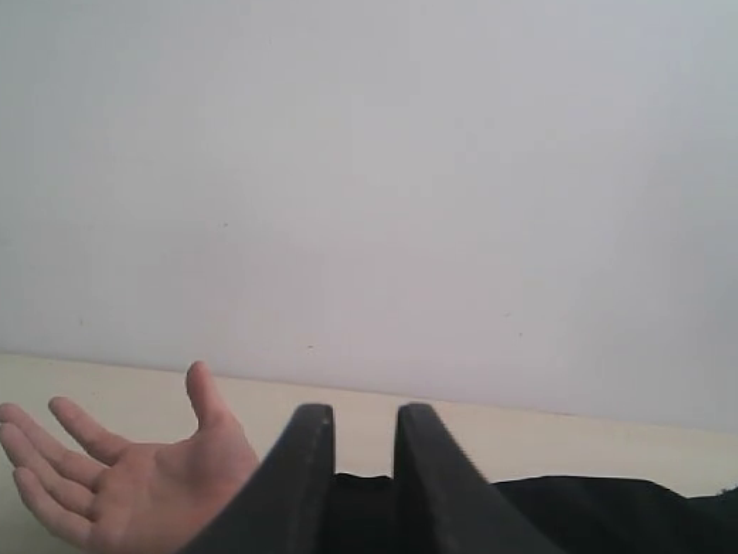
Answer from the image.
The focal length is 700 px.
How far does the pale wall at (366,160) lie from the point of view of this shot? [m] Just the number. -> 0.664
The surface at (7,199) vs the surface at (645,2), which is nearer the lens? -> surface at (645,2)
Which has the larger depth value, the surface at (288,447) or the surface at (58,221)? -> surface at (58,221)
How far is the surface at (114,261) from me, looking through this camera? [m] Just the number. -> 0.725
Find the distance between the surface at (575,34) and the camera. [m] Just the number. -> 0.611
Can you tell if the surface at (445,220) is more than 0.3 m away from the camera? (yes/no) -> Yes.
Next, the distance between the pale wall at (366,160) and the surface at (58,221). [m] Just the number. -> 0.325
